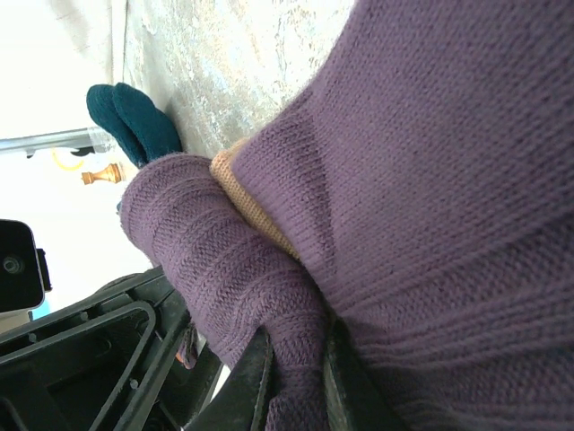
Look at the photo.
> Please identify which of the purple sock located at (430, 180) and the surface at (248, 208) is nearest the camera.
The purple sock located at (430, 180).
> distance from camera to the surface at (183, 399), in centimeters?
15.5 centimeters.
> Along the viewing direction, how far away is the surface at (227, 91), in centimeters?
13.0 centimeters.
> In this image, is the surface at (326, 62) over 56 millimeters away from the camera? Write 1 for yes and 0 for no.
1
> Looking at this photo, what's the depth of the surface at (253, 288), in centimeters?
9.4 centimeters.
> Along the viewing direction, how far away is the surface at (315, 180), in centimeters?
8.8 centimeters.
